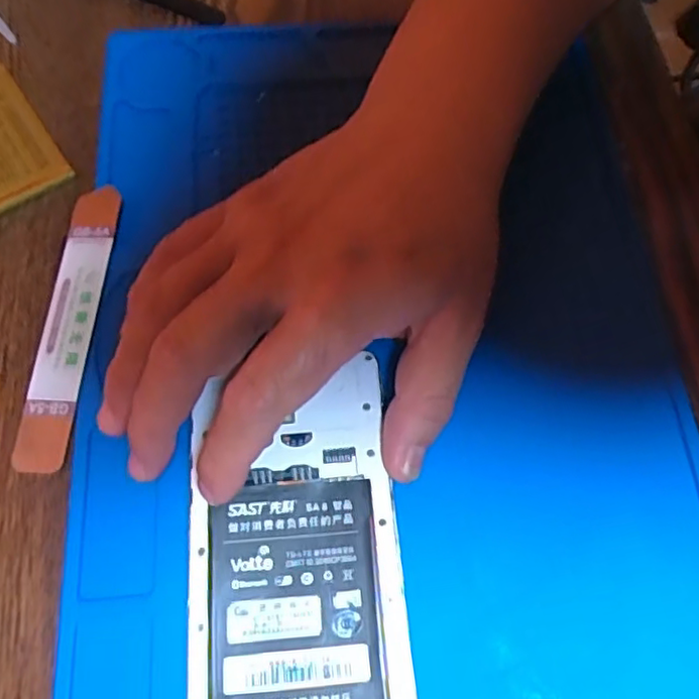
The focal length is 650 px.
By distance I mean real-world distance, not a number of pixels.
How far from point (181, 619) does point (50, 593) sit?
0.045 m

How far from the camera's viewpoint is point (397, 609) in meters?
0.219

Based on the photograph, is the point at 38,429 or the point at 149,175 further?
the point at 149,175

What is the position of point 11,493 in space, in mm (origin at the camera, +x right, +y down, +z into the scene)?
(-120, 51, 237)

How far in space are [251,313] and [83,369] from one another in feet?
0.268

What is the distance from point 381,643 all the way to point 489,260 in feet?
0.442

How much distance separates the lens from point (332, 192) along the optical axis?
0.221 meters

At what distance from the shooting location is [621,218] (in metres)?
0.281

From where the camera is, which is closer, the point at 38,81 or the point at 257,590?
the point at 257,590

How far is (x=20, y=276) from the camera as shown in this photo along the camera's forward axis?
10.47 inches

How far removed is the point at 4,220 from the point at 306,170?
137mm

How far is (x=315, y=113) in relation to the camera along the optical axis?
11.79 inches

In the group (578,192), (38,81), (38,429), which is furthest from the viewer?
(38,81)

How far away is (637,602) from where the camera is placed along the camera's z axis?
0.226 meters

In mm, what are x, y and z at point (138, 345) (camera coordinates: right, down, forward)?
(-71, -1, 223)

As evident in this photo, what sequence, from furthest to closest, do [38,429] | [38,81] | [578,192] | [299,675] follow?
[38,81], [578,192], [38,429], [299,675]

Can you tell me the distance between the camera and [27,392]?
0.250 metres

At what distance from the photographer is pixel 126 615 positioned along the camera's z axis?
0.221m

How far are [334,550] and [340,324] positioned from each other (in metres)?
0.079

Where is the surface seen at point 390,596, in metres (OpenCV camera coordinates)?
(0.014, 0.082, 0.220)

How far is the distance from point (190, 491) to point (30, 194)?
0.148 meters

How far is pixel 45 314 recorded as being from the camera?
26.1cm

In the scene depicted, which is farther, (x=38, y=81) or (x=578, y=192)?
(x=38, y=81)
